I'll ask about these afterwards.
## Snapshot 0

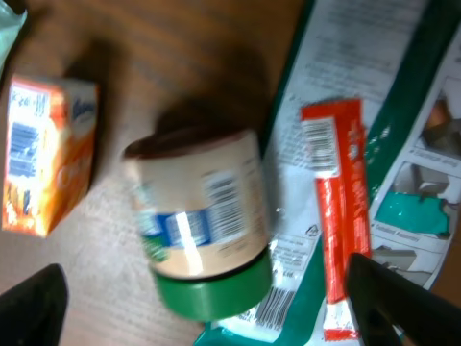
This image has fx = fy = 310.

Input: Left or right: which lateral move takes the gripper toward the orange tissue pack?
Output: left
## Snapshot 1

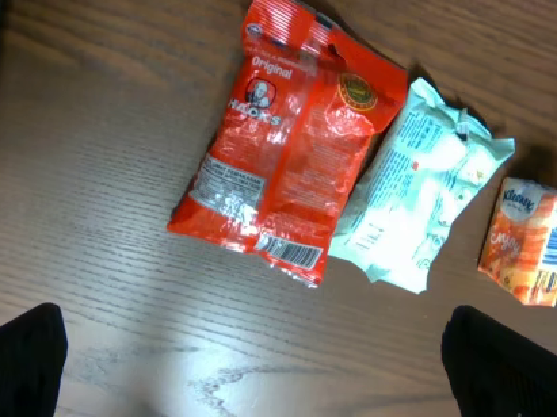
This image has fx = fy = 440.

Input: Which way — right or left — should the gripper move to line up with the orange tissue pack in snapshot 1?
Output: right
